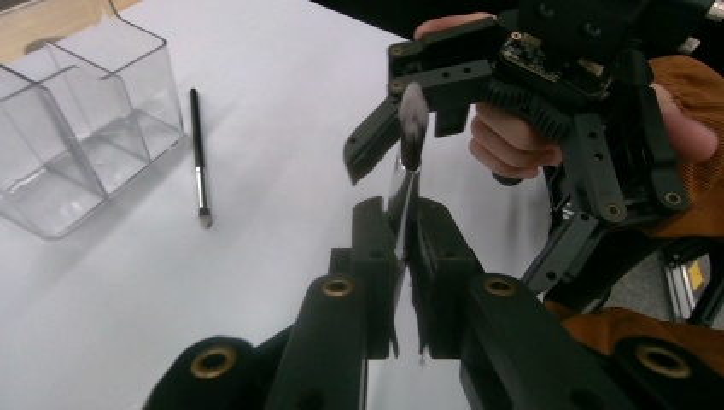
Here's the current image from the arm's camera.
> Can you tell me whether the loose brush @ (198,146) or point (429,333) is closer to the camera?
point (429,333)
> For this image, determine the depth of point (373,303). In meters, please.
0.076m
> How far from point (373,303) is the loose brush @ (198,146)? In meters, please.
0.277m
